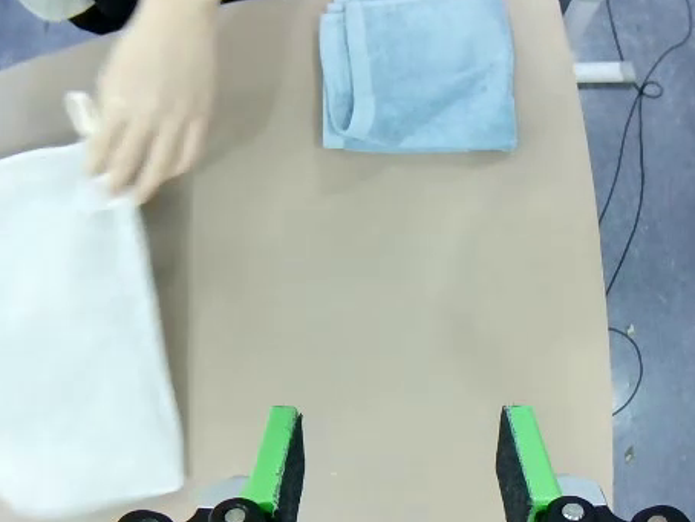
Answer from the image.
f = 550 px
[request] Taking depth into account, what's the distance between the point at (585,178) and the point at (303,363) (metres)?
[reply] 0.324 meters
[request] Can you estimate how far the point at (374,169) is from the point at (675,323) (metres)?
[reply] 1.180 meters
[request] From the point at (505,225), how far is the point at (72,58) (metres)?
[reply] 0.528 meters
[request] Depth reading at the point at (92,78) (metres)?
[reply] 0.573 meters
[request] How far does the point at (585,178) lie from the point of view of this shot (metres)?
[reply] 0.498 meters
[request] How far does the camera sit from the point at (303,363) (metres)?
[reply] 0.516 meters
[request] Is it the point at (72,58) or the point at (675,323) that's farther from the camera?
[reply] the point at (675,323)
